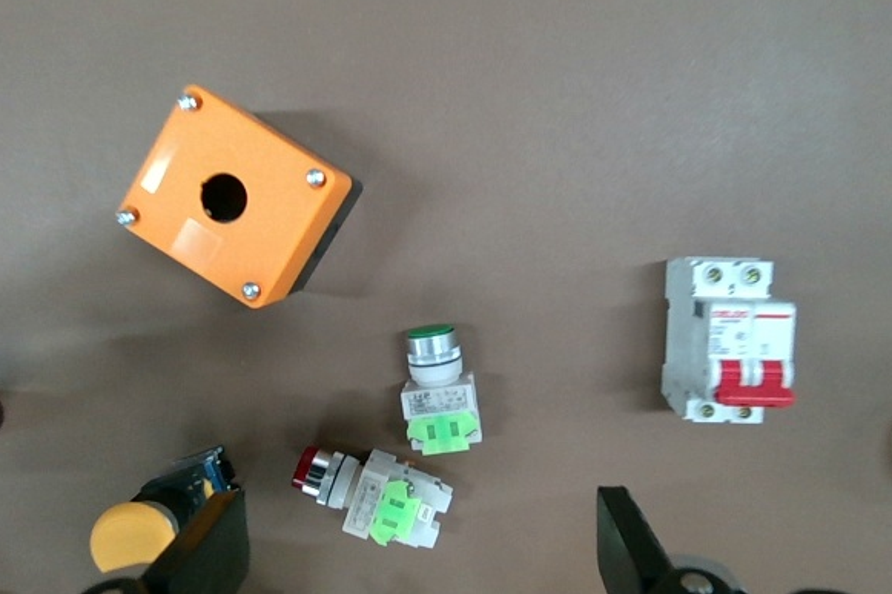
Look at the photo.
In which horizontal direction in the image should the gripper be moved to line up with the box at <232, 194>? left
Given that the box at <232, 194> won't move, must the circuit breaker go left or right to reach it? left
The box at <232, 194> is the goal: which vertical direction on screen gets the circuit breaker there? up
